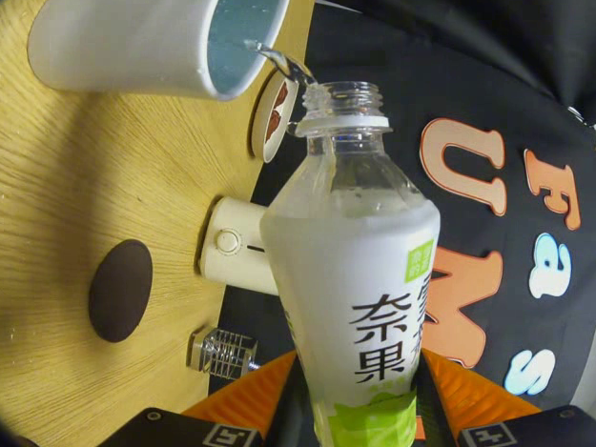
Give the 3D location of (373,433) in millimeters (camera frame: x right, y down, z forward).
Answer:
(26, 104, 102)

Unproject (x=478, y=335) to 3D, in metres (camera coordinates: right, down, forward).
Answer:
(0.424, 0.318, 0.621)

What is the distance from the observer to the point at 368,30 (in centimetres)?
75.3

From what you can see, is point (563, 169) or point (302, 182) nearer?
point (302, 182)

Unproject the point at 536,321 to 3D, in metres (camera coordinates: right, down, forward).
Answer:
(0.646, 0.325, 0.642)

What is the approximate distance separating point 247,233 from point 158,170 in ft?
0.46

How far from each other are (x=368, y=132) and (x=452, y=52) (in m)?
1.02

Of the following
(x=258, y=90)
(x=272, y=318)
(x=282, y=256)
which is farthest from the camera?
(x=272, y=318)

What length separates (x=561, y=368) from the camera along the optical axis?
62.4 cm

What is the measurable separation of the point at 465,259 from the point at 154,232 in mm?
656

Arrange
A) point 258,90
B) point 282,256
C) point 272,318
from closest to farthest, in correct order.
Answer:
point 282,256
point 258,90
point 272,318

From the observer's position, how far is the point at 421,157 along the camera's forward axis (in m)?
0.69

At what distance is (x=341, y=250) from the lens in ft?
0.26

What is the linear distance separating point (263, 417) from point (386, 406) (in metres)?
0.05

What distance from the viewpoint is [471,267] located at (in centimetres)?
65.0

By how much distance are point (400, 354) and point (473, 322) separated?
68.9 centimetres

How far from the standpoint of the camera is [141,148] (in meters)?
0.21

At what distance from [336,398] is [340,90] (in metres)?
0.13

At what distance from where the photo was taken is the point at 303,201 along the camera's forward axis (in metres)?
0.09

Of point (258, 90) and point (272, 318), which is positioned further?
point (272, 318)

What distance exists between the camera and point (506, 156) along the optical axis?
0.72 m

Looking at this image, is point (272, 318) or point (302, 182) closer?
point (302, 182)

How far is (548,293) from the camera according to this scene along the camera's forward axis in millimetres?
662
